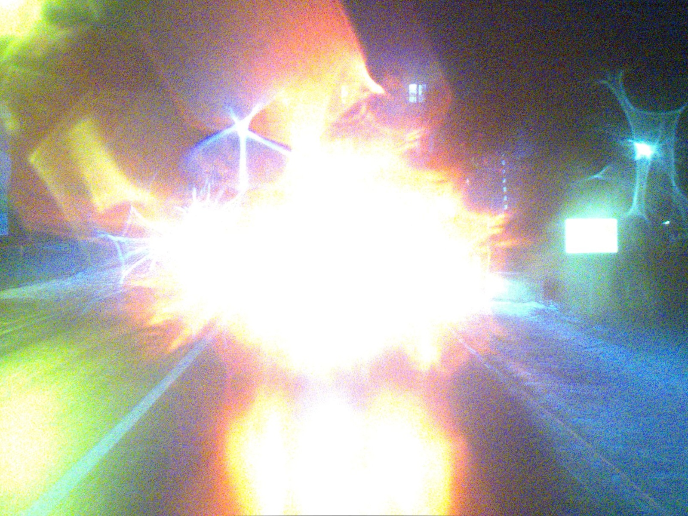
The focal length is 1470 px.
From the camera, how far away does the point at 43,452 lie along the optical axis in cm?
1006

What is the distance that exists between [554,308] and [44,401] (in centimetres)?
1473

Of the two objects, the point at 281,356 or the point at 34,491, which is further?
the point at 281,356

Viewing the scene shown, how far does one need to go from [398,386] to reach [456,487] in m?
6.19

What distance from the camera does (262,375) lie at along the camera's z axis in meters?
15.5

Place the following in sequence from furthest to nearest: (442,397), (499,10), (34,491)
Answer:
(499,10), (442,397), (34,491)

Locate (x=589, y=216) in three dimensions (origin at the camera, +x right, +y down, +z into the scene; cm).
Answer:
(433, -73, 2604)

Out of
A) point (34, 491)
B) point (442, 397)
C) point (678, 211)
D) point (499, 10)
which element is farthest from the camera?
point (499, 10)

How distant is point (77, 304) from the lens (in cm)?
2684

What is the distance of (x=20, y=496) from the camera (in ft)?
27.5

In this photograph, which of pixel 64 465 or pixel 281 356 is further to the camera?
pixel 281 356

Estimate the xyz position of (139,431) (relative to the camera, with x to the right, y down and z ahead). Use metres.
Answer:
(-1.54, 1.30, 11.12)

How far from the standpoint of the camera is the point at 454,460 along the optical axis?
9867 millimetres

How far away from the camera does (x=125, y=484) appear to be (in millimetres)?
8791

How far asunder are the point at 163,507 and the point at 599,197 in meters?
19.0

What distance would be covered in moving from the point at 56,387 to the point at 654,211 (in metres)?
14.5

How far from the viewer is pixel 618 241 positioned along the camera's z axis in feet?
85.2

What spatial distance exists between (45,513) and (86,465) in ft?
4.88

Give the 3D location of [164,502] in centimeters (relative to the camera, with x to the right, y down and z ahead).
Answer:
(-100, 134, 816)

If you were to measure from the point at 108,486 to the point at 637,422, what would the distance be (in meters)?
4.53

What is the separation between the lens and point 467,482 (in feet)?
29.8

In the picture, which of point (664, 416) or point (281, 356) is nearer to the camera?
point (664, 416)

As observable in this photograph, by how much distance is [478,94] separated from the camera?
52628mm
